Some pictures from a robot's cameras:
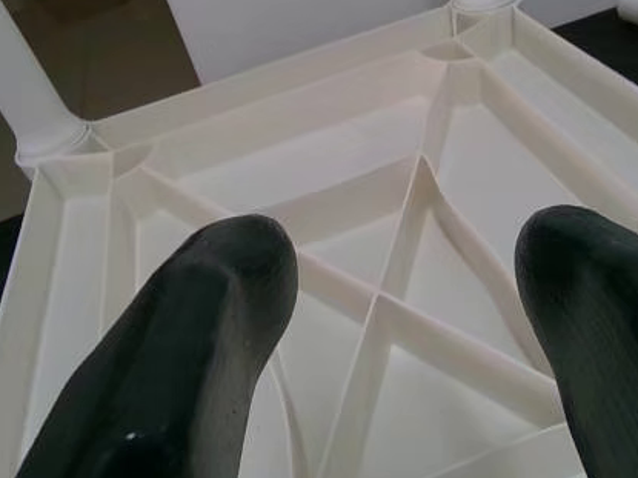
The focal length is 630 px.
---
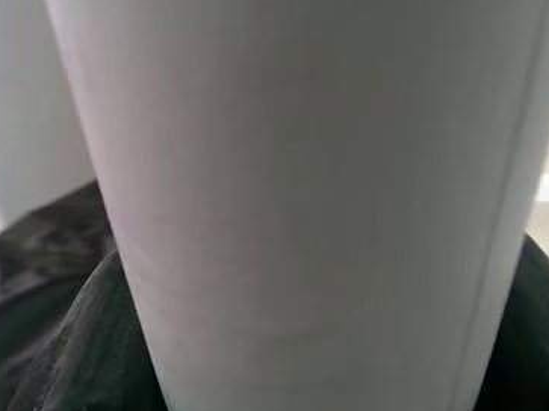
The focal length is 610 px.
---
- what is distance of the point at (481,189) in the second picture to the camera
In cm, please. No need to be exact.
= 6
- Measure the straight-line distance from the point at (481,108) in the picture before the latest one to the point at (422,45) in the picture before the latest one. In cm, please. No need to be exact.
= 8
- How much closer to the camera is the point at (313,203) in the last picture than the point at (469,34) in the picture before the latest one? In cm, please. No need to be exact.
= 39
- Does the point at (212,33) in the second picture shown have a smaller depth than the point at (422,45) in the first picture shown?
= Yep.
